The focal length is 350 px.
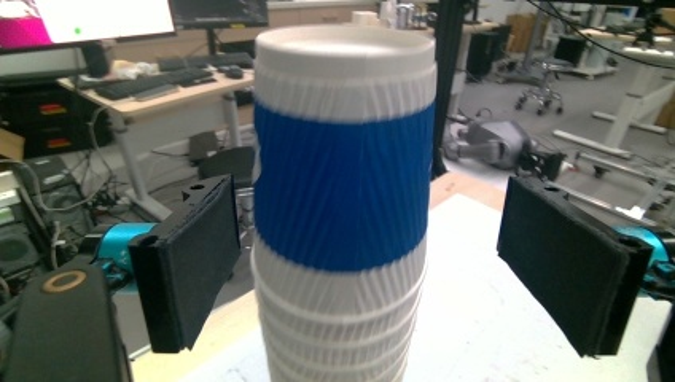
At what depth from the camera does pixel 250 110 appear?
2637 millimetres

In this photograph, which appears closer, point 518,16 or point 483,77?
point 483,77

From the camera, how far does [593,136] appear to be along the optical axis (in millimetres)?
2524

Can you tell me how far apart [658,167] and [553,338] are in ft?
7.929

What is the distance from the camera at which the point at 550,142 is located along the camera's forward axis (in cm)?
242.5

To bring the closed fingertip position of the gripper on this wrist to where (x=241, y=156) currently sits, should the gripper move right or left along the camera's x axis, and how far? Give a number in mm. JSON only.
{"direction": "left", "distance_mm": 374}

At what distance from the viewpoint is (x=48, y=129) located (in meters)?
2.102

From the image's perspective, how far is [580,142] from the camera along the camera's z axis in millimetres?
2395

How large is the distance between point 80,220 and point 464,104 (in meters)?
2.922

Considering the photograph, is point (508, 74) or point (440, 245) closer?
point (440, 245)

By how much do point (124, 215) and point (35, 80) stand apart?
111.2 cm

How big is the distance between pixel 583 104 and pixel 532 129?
3.414ft

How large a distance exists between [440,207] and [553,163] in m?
1.462

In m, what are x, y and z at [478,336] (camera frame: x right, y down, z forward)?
(0.181, 0.189, 0.438)

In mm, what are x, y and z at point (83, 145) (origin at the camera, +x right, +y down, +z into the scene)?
(-1665, -285, 2250)

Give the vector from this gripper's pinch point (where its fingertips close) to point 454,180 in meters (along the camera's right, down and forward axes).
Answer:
(0.256, -0.025, 0.666)

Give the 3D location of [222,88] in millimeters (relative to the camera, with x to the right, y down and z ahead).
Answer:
(-449, -395, 1349)

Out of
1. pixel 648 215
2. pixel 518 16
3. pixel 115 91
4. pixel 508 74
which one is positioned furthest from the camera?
pixel 518 16

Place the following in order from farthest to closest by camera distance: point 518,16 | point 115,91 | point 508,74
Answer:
point 518,16
point 508,74
point 115,91

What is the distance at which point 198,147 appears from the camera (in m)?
2.182

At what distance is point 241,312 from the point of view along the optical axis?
47.2cm

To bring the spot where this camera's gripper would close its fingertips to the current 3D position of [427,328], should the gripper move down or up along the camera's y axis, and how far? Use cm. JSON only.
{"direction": "down", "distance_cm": 17.6}

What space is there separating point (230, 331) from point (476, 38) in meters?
4.038

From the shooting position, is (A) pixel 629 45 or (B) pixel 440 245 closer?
(B) pixel 440 245

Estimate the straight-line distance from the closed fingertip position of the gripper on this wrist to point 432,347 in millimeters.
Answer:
381

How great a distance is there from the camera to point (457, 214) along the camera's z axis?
66.6cm

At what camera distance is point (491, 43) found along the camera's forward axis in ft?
12.390
